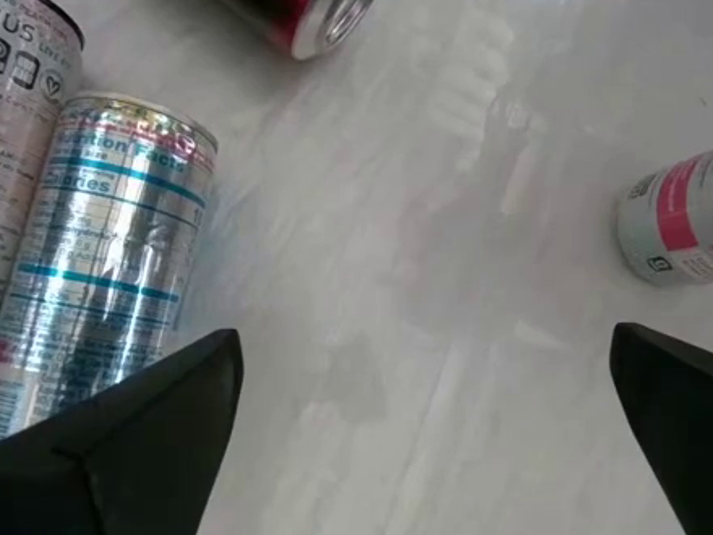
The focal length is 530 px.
What's the depth to the spot at column 454, row 78?
Roughly 252 millimetres from the viewpoint.
What's the distance between the spot at column 689, row 188 and the spot at column 644, row 388?
Approximately 152 millimetres.
How far from the camera would you say the spot at column 689, row 188 is?
Estimated at 206 millimetres.
Looking at this photo, what's the depth of the spot at column 159, row 64?
Maybe 224 millimetres.
In terms of depth, which comes first from the camera: the spot at column 627, row 441 or the spot at column 644, row 388?
The spot at column 644, row 388 is closer to the camera.
the depth at the spot at column 618, row 49?
I'd say 275 millimetres.
Distance of the spot at column 452, row 391 from the lens?
229 millimetres, roughly.
Can you estimate how far the spot at column 618, row 49 is from the spot at column 159, row 64?
The distance is about 230 millimetres.
